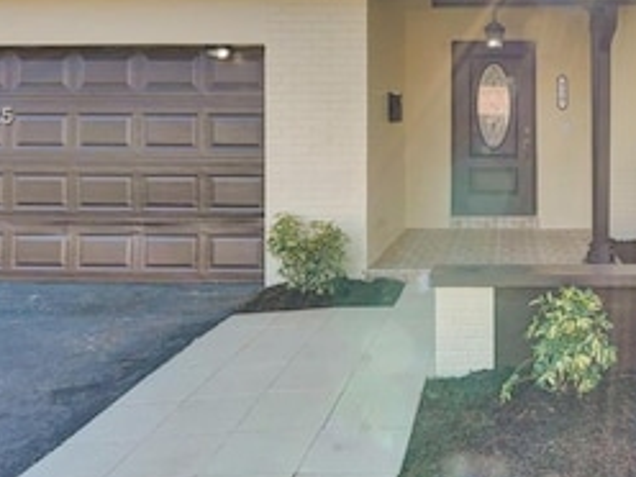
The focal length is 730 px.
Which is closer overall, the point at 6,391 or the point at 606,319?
the point at 606,319

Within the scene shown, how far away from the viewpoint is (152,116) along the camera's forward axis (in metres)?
7.12

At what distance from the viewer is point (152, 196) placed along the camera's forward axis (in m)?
7.20

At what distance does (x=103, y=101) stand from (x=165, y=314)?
2200mm

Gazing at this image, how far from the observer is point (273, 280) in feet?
22.5

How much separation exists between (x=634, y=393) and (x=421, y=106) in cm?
547

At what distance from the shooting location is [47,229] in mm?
7547

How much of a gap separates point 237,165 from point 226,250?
2.52 ft

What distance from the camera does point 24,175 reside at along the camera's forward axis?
24.7ft

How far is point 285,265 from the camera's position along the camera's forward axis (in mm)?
6444

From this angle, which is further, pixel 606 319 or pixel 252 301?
pixel 252 301

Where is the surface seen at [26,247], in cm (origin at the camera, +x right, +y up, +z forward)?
(-251, 0, 762)

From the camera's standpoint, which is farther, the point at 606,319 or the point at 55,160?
the point at 55,160

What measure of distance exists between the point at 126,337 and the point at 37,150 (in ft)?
8.46

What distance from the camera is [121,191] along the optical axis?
23.9ft

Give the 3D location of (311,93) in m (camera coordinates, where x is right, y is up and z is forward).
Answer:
(-0.03, 1.28, 6.49)

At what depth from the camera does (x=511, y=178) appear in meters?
8.32

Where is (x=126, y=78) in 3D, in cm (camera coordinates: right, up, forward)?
(-167, 151, 716)

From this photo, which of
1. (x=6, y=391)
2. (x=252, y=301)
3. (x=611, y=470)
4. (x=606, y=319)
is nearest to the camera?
(x=611, y=470)

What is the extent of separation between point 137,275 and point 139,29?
87.4 inches

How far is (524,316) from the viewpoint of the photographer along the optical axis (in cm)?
393

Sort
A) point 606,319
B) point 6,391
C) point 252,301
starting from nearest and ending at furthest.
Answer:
point 606,319 → point 6,391 → point 252,301

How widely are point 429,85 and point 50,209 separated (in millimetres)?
3998
